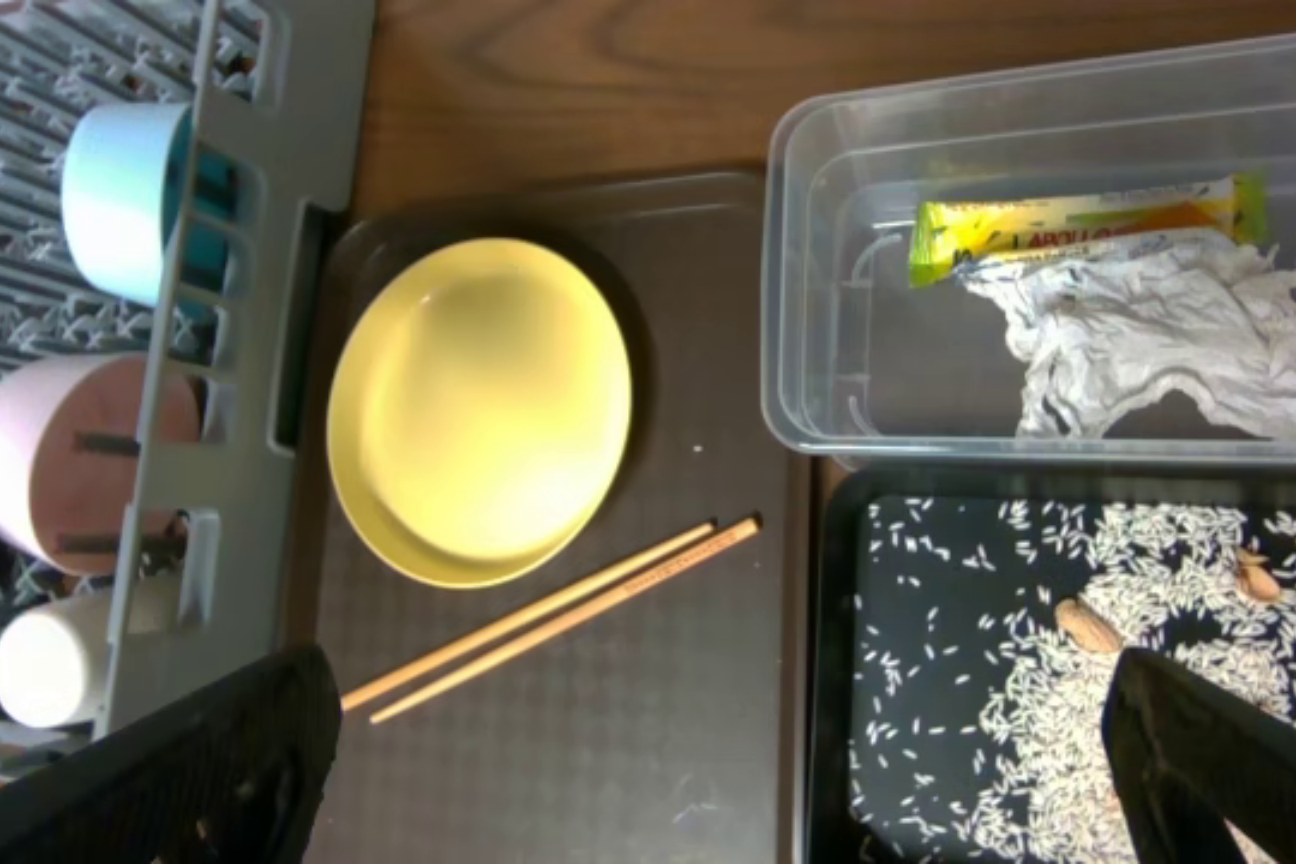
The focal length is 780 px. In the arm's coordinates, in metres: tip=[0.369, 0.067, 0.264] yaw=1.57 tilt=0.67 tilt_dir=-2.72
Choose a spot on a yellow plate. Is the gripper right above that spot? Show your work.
Yellow plate: at (481, 399)
Where the gripper would land: (902, 608)
Gap right in the image ≈ -0.219 m
Gap up in the image ≈ 0.108 m
Image right, in the arm's axes = (cos(yaw), sin(yaw)) = (cos(1.57), sin(1.57)) = (0.001, 1.000)
Image up, in the arm's axes = (-sin(yaw), cos(yaw)) = (-1.000, 0.001)
Move = gap right × image right + gap up × image up = -0.219 × (0.001, 1.000) + 0.108 × (-1.000, 0.001) = (-0.108, -0.219) m
New position = tip + move = (0.369, 0.067) + (-0.108, -0.219) = (0.261, -0.152) m
Length of the move = √((-0.108)² + (-0.219)²) = 0.244 m
Lined up (within 0.02 m)? 0.244 ≥ 0.02, so no
